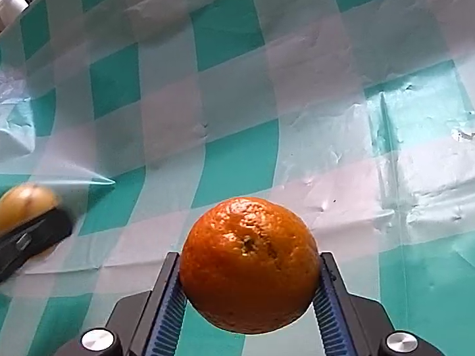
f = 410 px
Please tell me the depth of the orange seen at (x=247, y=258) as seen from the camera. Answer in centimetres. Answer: It's roughly 9.8 centimetres from the lens.
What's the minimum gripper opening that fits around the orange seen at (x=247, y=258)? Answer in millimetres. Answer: It's about 36 millimetres across.
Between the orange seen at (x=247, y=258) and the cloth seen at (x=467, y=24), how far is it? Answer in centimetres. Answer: 19.6 centimetres or so.
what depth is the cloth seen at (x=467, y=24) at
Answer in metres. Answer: Looks like 0.202 metres.
